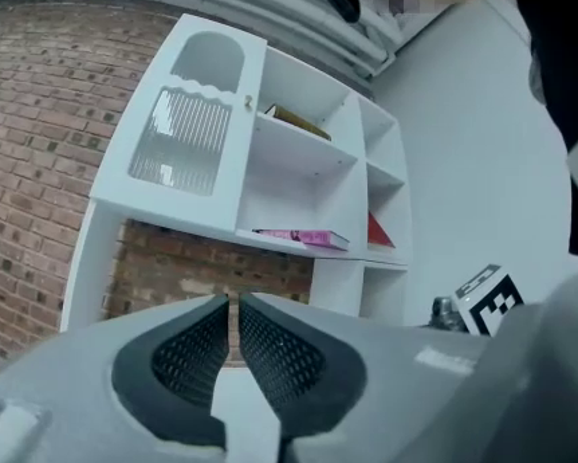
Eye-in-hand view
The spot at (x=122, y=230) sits 52.2 cm from the camera.
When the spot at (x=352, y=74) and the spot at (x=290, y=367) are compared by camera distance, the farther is the spot at (x=352, y=74).
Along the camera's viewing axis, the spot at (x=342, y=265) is 68.5 cm out.
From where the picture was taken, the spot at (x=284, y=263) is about 84.2 cm away.
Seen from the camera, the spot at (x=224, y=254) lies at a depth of 71.1 cm.
